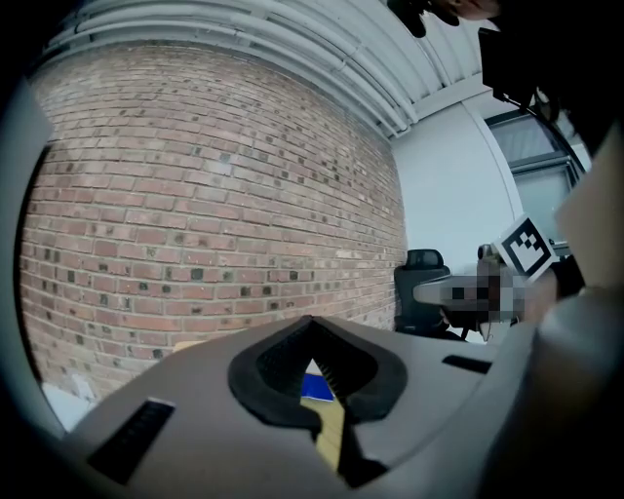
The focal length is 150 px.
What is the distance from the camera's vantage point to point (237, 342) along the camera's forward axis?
67 millimetres

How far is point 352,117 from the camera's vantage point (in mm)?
1123

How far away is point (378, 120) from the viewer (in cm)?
148.4

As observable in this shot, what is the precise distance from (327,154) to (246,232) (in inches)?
27.77

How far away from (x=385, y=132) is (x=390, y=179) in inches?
34.89

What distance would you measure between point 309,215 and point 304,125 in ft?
2.002

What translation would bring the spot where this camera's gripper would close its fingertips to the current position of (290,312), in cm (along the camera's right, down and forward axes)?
(-9.7, 23.5, 49.9)

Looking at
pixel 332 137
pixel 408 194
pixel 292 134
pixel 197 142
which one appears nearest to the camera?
pixel 197 142

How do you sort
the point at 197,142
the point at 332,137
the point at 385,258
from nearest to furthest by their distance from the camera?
the point at 197,142 < the point at 332,137 < the point at 385,258

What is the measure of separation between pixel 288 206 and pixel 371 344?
0.649 m

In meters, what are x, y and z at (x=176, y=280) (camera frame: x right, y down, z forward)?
(-0.445, 0.112, 0.385)

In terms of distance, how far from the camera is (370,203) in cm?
104.7

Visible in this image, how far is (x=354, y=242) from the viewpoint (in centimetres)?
89.3

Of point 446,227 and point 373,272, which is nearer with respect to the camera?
point 373,272

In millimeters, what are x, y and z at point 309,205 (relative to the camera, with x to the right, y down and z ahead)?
(-4, -210, 723)

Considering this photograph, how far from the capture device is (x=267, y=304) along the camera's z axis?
558mm

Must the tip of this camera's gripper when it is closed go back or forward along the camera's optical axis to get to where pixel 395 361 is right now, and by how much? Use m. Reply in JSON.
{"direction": "back", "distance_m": 0.062}

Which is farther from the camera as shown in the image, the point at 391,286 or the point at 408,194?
the point at 408,194

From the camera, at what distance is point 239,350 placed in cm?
5.9

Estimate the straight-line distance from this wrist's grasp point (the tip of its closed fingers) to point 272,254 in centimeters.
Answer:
51.0

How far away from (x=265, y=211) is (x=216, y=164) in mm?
281

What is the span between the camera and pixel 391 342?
0.211 feet

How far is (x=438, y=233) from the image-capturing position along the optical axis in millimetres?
1189

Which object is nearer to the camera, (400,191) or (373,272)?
(373,272)

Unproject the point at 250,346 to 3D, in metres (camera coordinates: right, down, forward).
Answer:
(-0.031, 0.051, 0.064)

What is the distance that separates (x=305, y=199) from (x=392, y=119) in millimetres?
1487

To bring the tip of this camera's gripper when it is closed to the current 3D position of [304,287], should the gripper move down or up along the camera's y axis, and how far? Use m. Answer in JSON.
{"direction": "down", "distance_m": 0.138}
